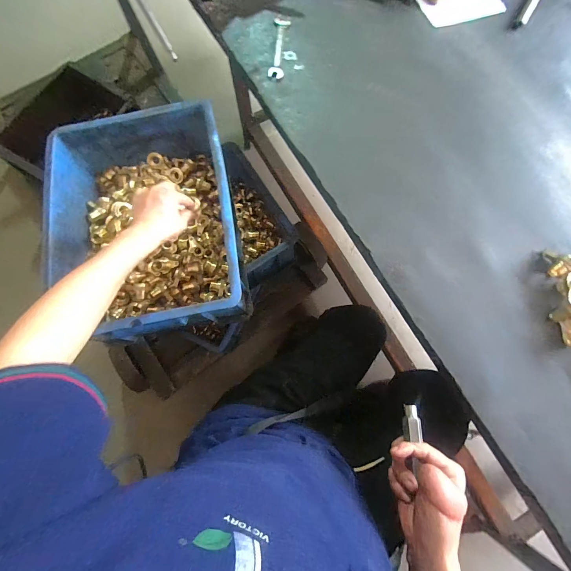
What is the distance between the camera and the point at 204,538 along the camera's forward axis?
18.1 cm

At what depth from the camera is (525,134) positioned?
0.498 m

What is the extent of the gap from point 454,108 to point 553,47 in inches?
10.52

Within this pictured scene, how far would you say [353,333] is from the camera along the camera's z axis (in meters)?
0.613

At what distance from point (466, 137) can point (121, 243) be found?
1.842 feet

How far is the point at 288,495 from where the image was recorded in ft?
0.877

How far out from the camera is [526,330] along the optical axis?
417 mm

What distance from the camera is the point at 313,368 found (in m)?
0.562

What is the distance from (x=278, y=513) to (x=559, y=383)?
16.03 inches

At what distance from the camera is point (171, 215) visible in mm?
445

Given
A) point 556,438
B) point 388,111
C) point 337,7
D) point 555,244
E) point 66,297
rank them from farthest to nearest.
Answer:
point 337,7, point 388,111, point 555,244, point 556,438, point 66,297

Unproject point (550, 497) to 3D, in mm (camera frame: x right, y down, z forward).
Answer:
(324, 259, 362)

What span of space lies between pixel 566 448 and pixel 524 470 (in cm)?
6.1

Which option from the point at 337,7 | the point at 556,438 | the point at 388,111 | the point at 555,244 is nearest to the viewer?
the point at 556,438

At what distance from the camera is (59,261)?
50.2cm

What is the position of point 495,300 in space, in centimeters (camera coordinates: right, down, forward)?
(30.1, 2.1, 42.5)

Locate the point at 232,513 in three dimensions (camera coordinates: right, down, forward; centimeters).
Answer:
(-3.8, 16.3, 21.2)

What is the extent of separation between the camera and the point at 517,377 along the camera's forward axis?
39.9cm

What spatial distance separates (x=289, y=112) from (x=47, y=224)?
1.492 feet

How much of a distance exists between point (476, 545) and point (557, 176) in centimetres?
112.4

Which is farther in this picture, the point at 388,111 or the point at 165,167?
the point at 165,167

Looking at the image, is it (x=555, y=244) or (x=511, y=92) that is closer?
(x=555, y=244)

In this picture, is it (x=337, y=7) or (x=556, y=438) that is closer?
(x=556, y=438)
